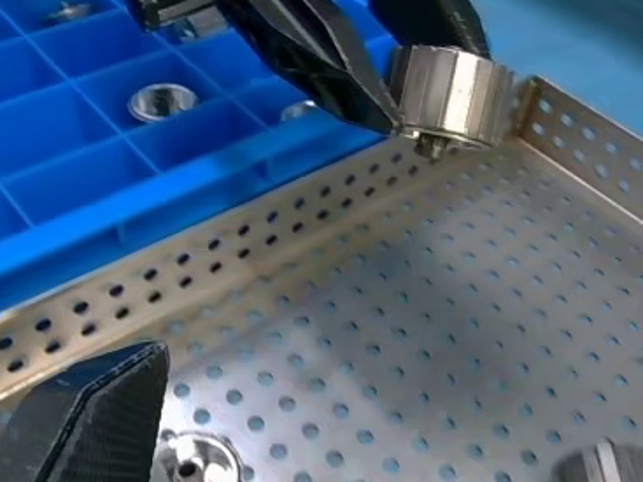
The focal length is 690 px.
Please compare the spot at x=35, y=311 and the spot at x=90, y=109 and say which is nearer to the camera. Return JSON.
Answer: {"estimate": "spot at x=35, y=311"}
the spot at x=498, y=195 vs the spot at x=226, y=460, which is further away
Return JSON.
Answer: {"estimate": "spot at x=498, y=195"}
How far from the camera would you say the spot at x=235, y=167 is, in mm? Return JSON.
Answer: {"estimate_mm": 278}
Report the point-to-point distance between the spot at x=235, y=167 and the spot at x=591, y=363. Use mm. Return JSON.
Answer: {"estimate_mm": 168}
